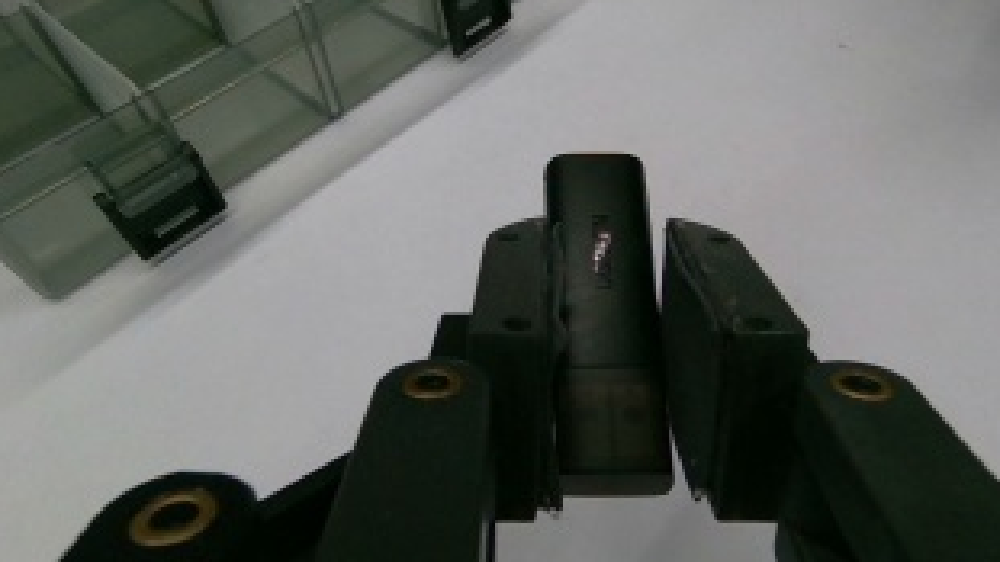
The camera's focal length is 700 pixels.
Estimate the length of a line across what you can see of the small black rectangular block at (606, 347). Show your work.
Actual size ≈ 5.1 cm
Edge pixels: (592, 156), (617, 496)
Size in the image = sqrt((617 - 592)^2 + (496 - 156)^2) = 341 px
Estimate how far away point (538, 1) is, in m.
0.263
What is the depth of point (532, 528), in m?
0.148
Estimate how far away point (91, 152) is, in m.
0.165
